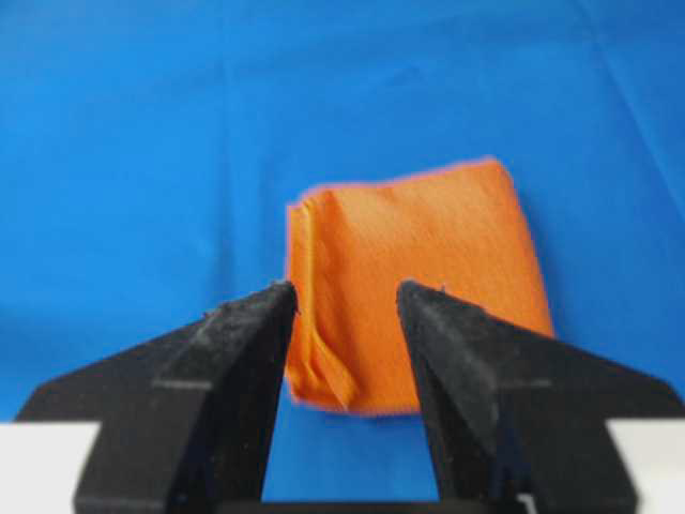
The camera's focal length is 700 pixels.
1. Tell me how far into the scene pixel (480,288) sits, measured from the camera.
[1] 0.38 m
[2] 0.56 m
[3] 0.84 m
1
2. Tell me how far into the scene pixel (305,318) sits, measured from the camera.
[1] 0.79 m
[2] 0.38 m
2
3. Tell me how far into the scene pixel (554,308) sits, measured from the camera.
[1] 0.18 m
[2] 0.84 m
[3] 0.08 m
[4] 0.39 m
4
4. Tell me how far into the scene pixel (543,211) sits, measured from the camera.
[1] 0.42 m
[2] 0.30 m
[3] 0.84 m
[4] 0.60 m
1
5. Tell me how far into the scene pixel (326,424) sits, measured from the camera.
[1] 0.08 m
[2] 0.17 m
[3] 0.37 m
3
6. Tell me how far into the scene pixel (395,437) sits, measured from the camera.
[1] 1.43 m
[2] 0.18 m
[3] 0.71 m
[4] 0.36 m
4
